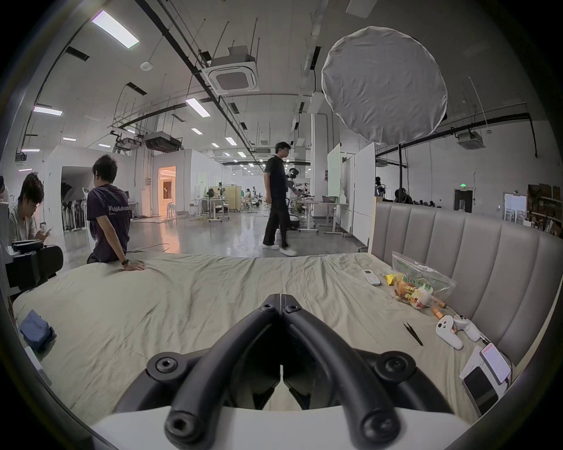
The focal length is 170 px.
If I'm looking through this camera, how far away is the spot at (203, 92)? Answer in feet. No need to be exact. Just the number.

11

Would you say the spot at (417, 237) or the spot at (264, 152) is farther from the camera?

spot at (264, 152)

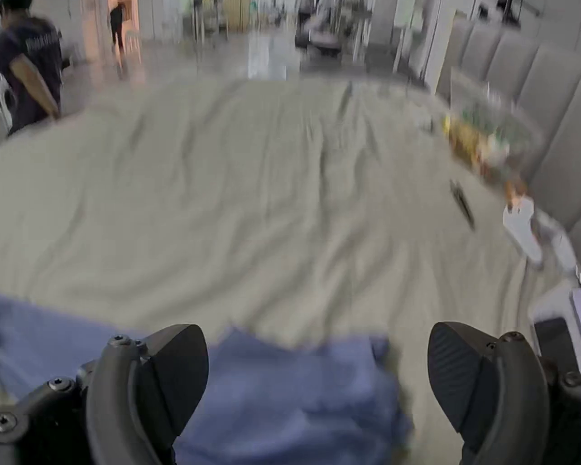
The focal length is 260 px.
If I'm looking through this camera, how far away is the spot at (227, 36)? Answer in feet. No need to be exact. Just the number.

16

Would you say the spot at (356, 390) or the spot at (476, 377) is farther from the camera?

spot at (356, 390)

